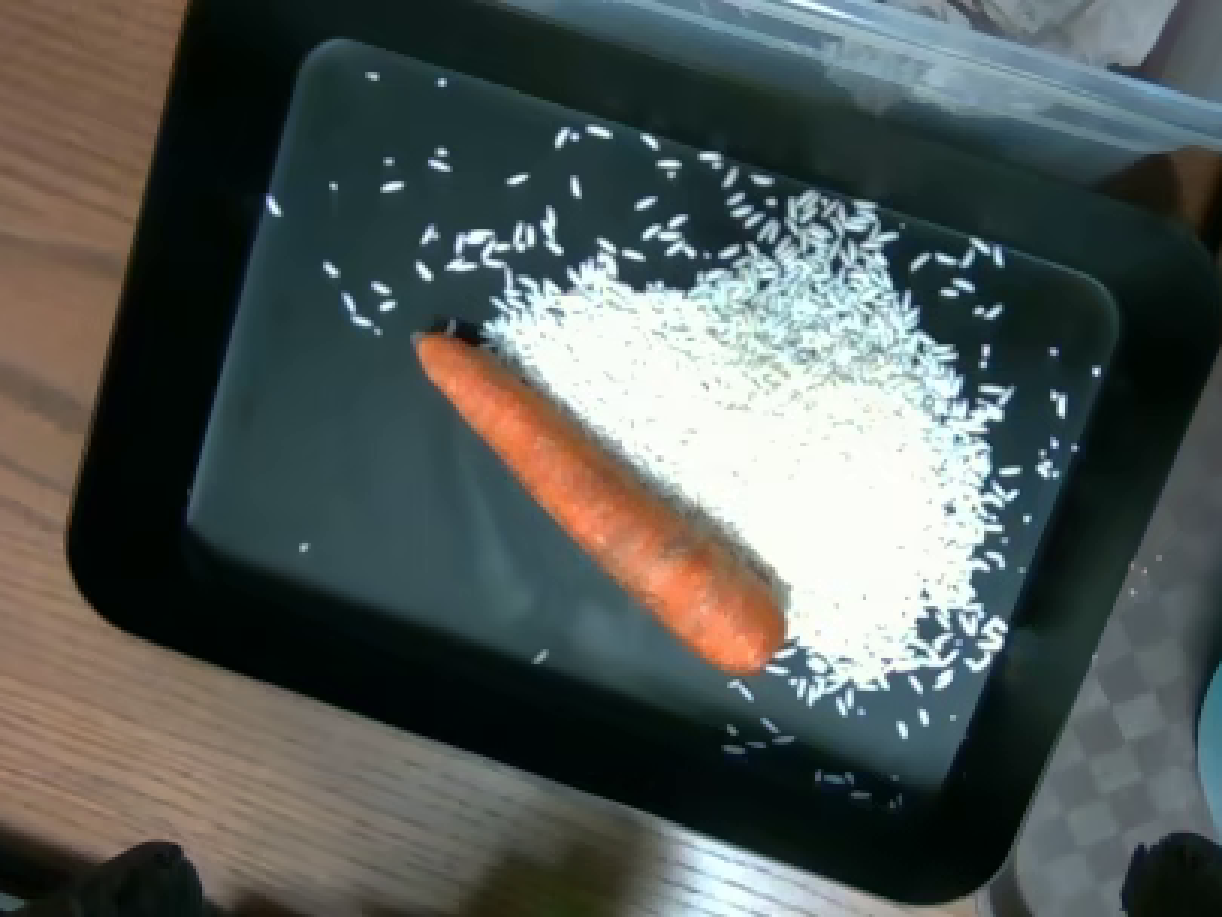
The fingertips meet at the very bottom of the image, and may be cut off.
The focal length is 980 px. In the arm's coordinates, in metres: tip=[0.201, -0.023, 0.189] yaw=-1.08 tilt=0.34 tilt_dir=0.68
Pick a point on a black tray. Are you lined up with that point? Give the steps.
Black tray: pixel (200, 574)
Where the gripper would land: (699, 595)
Gap right in the picture ≈ -0.156 m
Gap up in the picture ≈ -0.001 m
Picture right, in the arm's axes = (cos(yaw), sin(yaw)) = (cos(-1.08), sin(-1.08)) = (0.471, -0.882)
Picture up, in the arm's axes = (-sin(yaw), cos(yaw)) = (0.882, 0.471)
Move = gap right × picture right + gap up × picture up = -0.156 × (0.471, -0.882) + (-0.001) × (0.882, 0.471) = (-0.074, 0.137) m
New position = tip + move = (0.201, -0.023) + (-0.074, 0.137) = (0.127, 0.114) m
Distance to move = √((-0.074)² + 0.137²) = 0.156 m
Lined up (within 0.02 m)? 0.156 ≥ 0.02, so no
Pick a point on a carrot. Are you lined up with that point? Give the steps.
Carrot: pixel (668, 559)
Where the gripper would land: (699, 595)
Gap right in the picture ≈ -0.008 m
Gap up in the picture ≈ 0.010 m
Picture right, in the arm's axes = (cos(yaw), sin(yaw)) = (cos(-1.08), sin(-1.08)) = (0.471, -0.882)
Picture up, in the arm's axes = (-sin(yaw), cos(yaw)) = (0.882, 0.471)
Move = gap right × picture right + gap up × picture up = -0.008 × (0.471, -0.882) + 0.010 × (0.882, 0.471) = (0.005, 0.012) m
New position = tip + move = (0.201, -0.023) + (0.005, 0.012) = (0.206, -0.011) m
Distance to move = √(0.005² + 0.012²) = 0.013 m
Lined up (within 0.02 m)? 0.013 < 0.02, so yes
